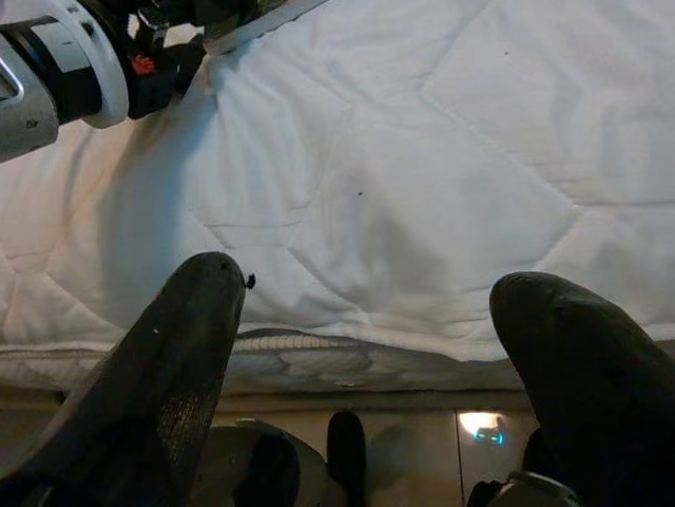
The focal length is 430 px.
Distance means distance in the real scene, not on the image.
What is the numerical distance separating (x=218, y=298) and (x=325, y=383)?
0.903 feet

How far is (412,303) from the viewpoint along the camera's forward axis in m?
0.197

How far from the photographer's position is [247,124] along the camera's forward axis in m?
0.233

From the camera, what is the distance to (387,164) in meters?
0.197

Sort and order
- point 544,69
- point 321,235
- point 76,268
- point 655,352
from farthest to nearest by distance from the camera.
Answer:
1. point 76,268
2. point 321,235
3. point 544,69
4. point 655,352

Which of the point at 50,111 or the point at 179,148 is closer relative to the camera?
the point at 50,111

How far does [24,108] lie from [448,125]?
0.593ft

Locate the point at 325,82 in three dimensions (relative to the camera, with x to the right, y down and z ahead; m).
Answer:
(-0.006, -0.084, 0.217)

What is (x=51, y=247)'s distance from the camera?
0.288 m

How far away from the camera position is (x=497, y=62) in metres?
0.182

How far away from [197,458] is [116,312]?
240 millimetres

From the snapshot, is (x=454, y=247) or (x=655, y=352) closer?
(x=655, y=352)

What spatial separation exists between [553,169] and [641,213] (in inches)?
1.39

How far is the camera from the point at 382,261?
7.88 inches

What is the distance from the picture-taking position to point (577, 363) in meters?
0.072

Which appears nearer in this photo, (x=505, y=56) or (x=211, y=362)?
(x=211, y=362)

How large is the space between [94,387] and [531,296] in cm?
7.7

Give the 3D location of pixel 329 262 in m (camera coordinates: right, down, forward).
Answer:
(-0.003, 0.006, 0.213)

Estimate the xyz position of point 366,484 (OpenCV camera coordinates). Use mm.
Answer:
(49, 378, 691)

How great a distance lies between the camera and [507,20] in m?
0.184

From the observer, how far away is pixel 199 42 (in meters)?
0.251

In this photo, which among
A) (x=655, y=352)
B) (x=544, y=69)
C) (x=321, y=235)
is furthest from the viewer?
(x=321, y=235)

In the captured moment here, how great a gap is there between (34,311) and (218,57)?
8.92 inches
